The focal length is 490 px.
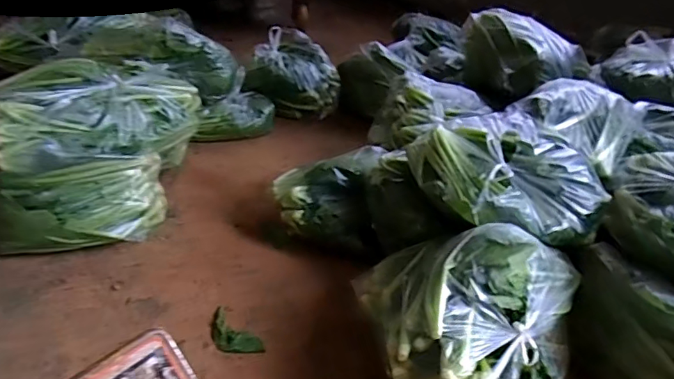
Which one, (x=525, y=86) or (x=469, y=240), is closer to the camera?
(x=469, y=240)

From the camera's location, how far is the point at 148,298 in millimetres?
1036

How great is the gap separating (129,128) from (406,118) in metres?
0.725

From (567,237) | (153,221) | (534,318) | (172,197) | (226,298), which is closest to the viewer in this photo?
(534,318)

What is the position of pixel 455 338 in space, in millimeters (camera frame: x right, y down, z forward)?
(179, 225, 746)

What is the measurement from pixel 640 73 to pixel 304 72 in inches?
41.66

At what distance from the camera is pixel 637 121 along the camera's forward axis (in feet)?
4.029

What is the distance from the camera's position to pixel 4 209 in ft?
3.540

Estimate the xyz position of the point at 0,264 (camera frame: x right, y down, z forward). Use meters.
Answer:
(-0.755, 0.167, 1.111)

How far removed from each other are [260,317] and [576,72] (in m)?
1.373

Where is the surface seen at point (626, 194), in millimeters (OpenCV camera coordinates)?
(574, 9, 978)

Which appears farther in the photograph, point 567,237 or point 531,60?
point 531,60

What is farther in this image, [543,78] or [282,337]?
[543,78]

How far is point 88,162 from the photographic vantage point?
1122mm

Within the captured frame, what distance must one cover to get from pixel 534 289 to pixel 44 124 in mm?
1068

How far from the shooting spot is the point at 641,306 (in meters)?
0.807

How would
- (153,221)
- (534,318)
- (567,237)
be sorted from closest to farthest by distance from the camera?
(534,318) < (567,237) < (153,221)

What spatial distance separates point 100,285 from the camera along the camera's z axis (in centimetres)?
107.2

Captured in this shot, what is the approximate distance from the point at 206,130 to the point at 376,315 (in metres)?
0.915

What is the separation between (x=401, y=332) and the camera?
2.666ft

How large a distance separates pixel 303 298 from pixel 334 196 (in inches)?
9.71

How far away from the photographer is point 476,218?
0.939 meters

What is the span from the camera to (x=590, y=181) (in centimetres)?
100.8
